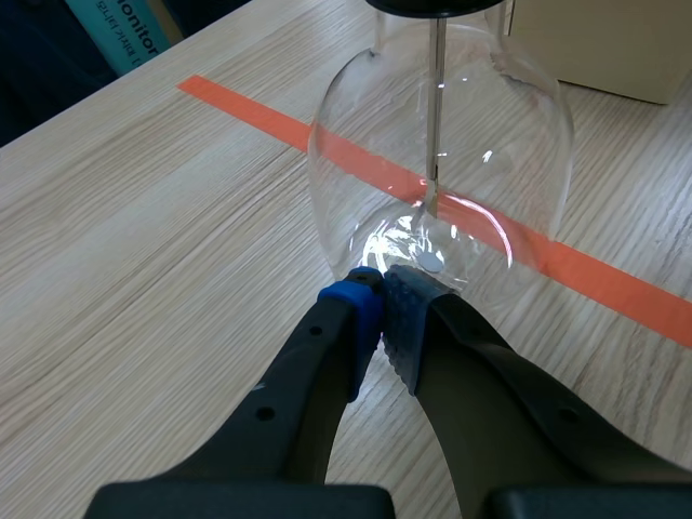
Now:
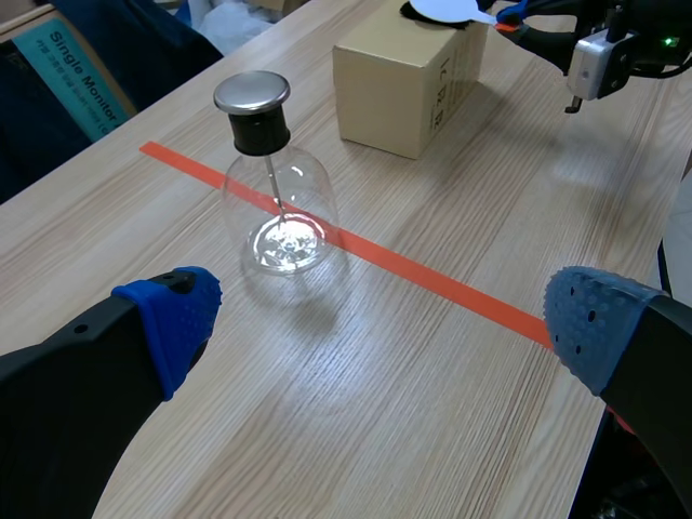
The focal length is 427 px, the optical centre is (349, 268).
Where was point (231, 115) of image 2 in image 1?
out of view
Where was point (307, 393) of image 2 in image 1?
out of view
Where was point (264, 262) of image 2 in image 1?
hidden
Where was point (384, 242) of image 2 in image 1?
[638, 268]
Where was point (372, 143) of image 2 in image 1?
[572, 75]
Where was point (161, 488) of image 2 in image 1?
out of view
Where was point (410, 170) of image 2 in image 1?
[657, 123]
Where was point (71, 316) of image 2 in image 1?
[22, 365]
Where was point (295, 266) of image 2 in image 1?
hidden
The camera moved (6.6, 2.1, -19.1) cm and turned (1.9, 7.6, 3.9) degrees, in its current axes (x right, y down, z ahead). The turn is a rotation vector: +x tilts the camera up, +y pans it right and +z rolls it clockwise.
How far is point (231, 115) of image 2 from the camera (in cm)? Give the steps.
Match in image 1: out of view, so can't triangulate
Depth by eye ≈ 27.2 cm
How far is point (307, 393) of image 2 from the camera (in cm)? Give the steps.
Match in image 1: out of view, so can't triangulate
Depth by eye ≈ 30.8 cm
